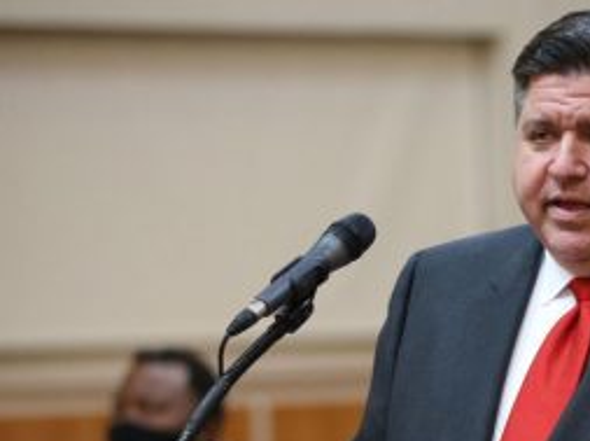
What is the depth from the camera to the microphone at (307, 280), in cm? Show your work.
Edges: (227, 338), (366, 215)
Actual span across the line of sight ≈ 21.0 cm
Span in pixels = √((366 - 227)² + (338 - 215)²) = 186 px
Focal length ≈ 4100 px
Depth = focal length · actual span / span in pixels = 4100 · 21.0 / 186 = 462.9 cm
